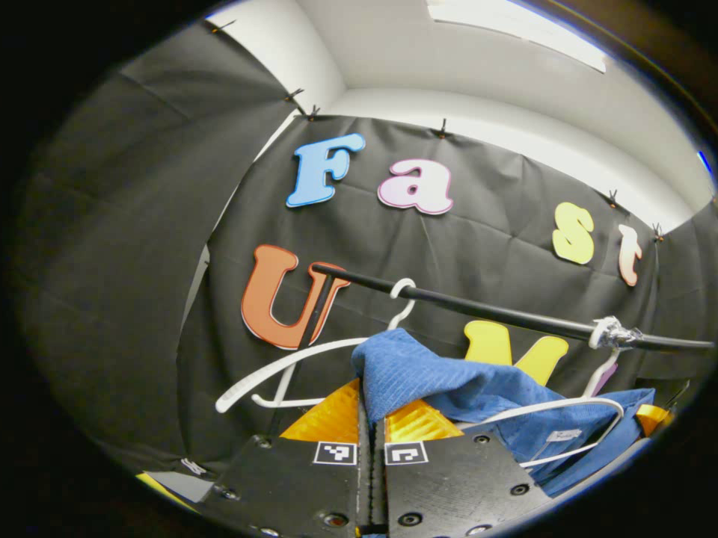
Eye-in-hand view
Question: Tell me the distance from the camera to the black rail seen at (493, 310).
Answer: ~19.0 centimetres

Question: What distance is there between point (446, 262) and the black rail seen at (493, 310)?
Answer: ~39.8 centimetres

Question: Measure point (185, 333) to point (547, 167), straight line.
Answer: ~137.6 centimetres

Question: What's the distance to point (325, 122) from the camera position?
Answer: ~73.9 centimetres

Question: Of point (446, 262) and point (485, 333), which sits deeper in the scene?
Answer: point (446, 262)

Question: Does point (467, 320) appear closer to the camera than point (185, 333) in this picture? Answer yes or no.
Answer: yes

